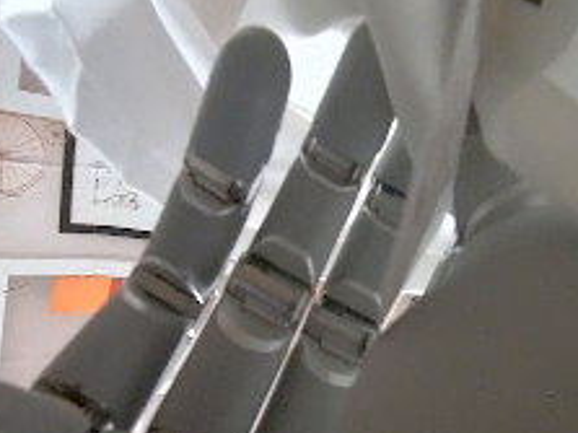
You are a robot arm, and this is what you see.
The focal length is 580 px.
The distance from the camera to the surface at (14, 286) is 55.7 cm.
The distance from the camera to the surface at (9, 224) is 53.5 cm.
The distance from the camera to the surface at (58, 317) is 59.3 cm.
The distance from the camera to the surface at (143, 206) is 59.6 cm.
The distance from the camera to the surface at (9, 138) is 51.1 cm.
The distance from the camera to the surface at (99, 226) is 58.0 cm.
